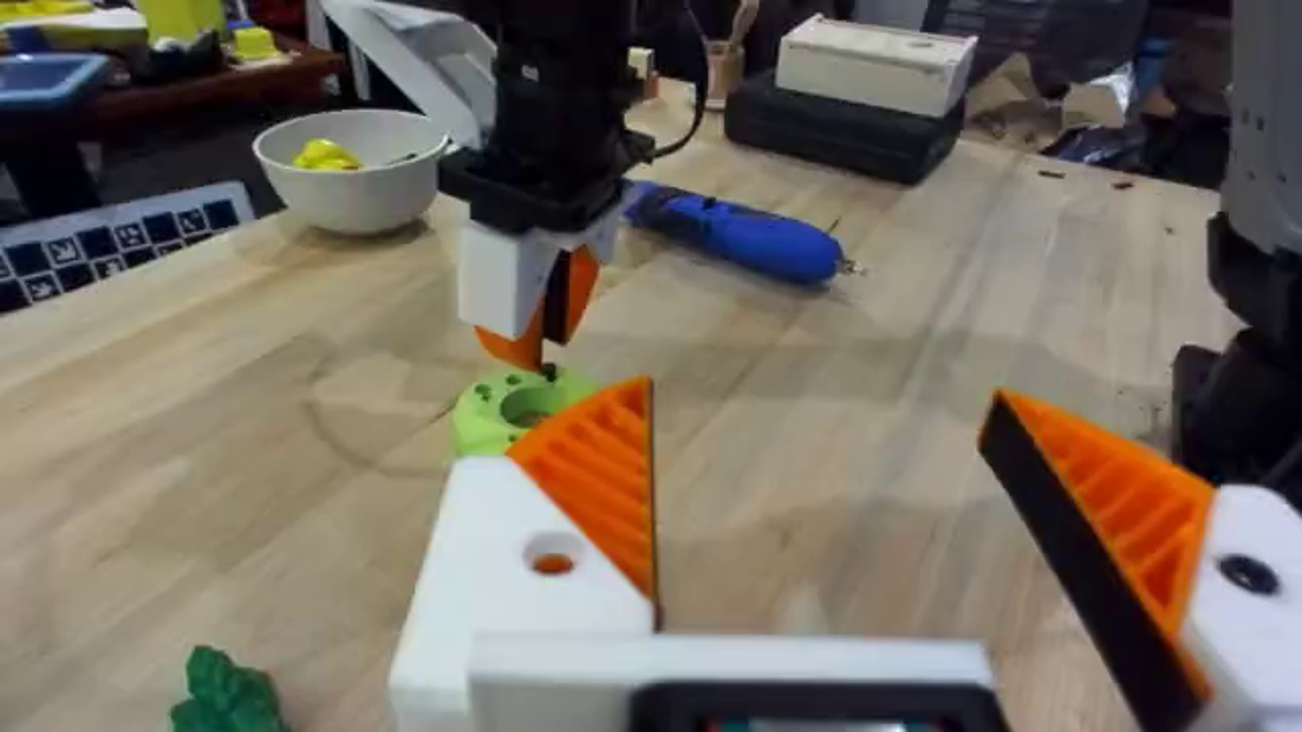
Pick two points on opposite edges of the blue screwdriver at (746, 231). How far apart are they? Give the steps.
True size ≈ 4.3 cm
Opposite edges: (736, 262), (754, 210)
Size in the image = √((754 − 736)² + (262 − 210)²) = 55 px
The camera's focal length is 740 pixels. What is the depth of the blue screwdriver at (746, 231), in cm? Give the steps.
Distance from the camera = focal length × true size ÷ size in the image = 740 × 4.3 ÷ 55 = 57.9 cm
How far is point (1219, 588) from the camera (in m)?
0.139
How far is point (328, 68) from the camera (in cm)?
149.1
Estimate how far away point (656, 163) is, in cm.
79.7
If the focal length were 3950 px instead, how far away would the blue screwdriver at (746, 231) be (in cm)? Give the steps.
Distance from the camera = focal length × true size ÷ size in the image = 3950 × 4.3 ÷ 55 = 308.8 cm
